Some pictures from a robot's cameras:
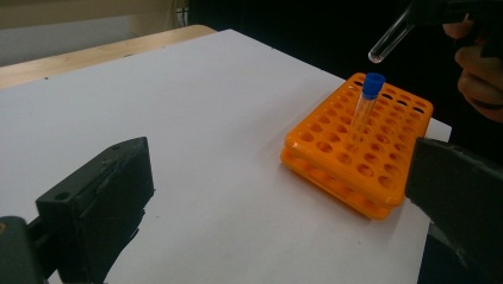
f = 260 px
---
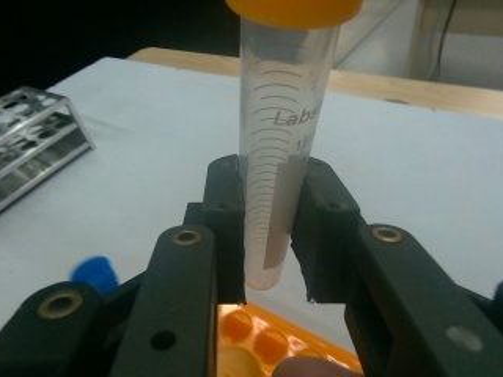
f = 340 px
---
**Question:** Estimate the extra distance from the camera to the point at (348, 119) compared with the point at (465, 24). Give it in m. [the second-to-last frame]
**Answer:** Looks like 0.109 metres.

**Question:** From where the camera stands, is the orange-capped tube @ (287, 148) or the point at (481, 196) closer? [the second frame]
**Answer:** It looks like the orange-capped tube @ (287, 148) is nearer.

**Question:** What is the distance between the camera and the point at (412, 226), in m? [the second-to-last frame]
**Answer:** Close to 0.270 metres.

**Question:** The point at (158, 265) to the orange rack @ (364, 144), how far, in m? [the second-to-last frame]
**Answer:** The distance is about 0.232 metres.

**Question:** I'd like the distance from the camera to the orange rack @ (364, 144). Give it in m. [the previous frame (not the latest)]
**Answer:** The depth is 0.283 metres.

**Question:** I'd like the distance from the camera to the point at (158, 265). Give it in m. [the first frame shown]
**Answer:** It's roughly 0.203 metres from the lens.

